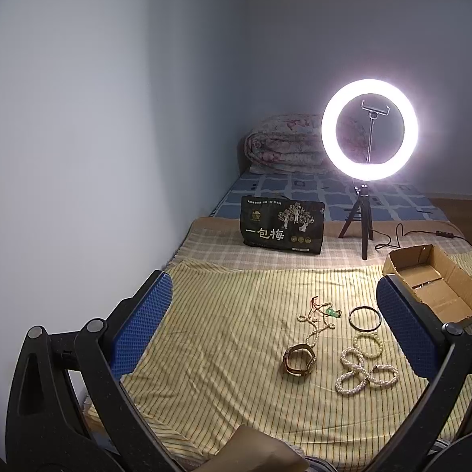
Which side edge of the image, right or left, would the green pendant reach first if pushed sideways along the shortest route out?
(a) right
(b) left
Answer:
(a) right
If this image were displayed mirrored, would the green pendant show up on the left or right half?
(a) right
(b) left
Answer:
(b) left
